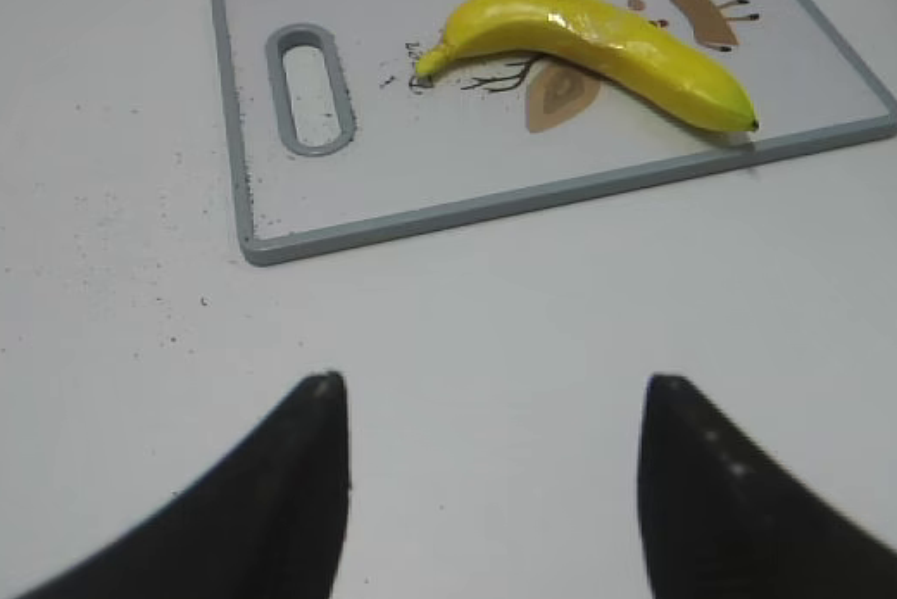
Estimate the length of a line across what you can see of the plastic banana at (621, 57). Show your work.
True size ~ 16.0 cm
Opposite edges: (446, 26), (733, 77)
Size in the image = sqrt((733 - 446)**2 + (77 - 26)**2) = 291 px
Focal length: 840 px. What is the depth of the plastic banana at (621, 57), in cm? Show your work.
Distance from the camera = focal length * true size / size in the image = 840 * 16.0 / 291 = 46.2 cm
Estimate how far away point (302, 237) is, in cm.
42.0
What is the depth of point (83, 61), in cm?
51.8
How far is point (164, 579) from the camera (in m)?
0.07
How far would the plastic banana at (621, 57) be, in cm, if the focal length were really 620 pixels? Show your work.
Distance from the camera = focal length * true size / size in the image = 620 * 16.0 / 291 = 34.1 cm
